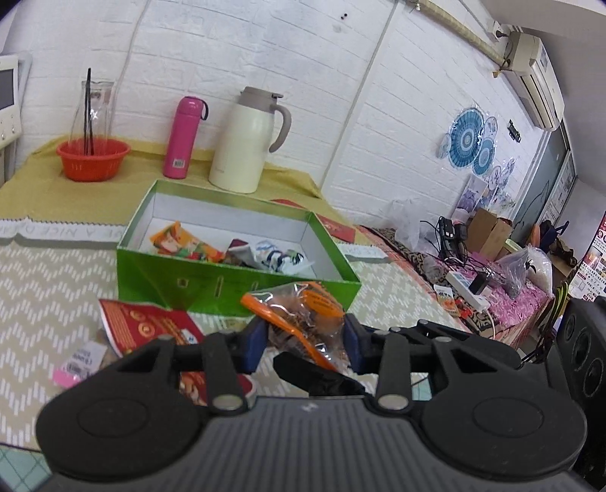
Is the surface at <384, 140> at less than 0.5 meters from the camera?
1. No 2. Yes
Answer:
1
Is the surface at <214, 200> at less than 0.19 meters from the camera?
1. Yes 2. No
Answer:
2
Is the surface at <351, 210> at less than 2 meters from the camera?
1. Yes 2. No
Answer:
1
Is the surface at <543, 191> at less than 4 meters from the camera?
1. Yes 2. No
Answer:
1
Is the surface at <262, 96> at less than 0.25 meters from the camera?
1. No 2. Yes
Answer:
1
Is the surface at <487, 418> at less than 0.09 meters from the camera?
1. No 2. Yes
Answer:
2
